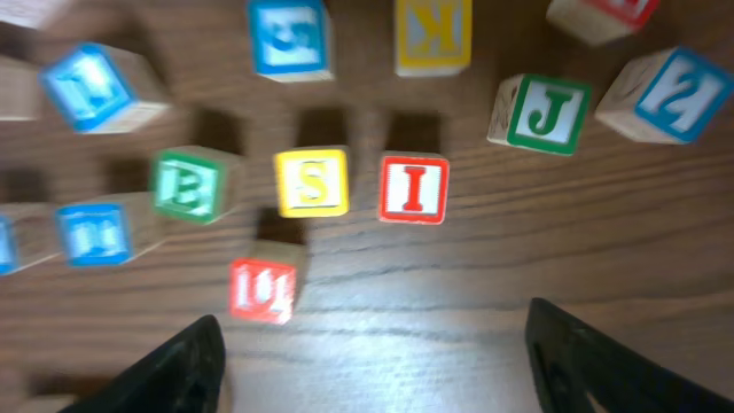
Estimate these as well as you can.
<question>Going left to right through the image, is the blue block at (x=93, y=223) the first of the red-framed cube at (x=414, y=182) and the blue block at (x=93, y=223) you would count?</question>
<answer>yes</answer>
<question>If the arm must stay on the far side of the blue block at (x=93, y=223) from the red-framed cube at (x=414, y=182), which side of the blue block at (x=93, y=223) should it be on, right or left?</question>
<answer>left</answer>
